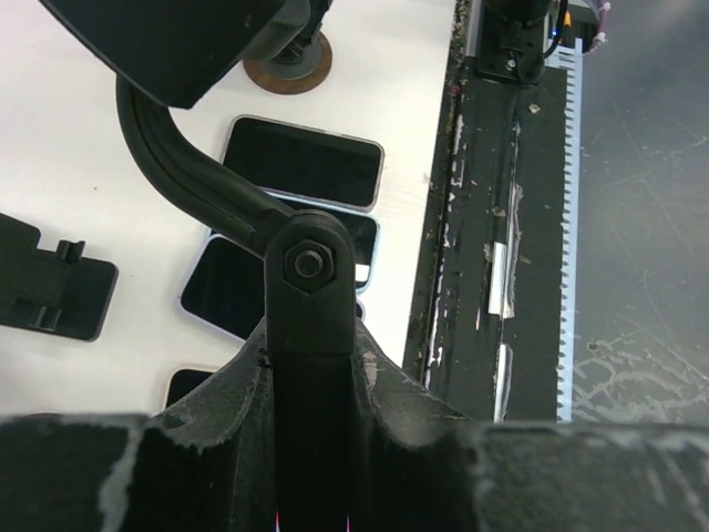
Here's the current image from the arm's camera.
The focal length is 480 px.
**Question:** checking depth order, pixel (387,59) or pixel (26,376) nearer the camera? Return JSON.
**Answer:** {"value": "pixel (26,376)"}

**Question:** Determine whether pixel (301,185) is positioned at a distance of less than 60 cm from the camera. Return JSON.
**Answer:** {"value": true}

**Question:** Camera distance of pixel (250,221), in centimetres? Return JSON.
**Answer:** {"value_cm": 10.0}

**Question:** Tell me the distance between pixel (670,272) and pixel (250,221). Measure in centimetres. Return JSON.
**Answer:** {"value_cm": 49.3}

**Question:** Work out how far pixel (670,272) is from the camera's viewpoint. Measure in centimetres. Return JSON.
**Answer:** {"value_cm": 47.4}

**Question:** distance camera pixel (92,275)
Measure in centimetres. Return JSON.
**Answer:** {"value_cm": 39.5}

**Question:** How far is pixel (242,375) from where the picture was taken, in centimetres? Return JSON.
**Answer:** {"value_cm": 9.6}

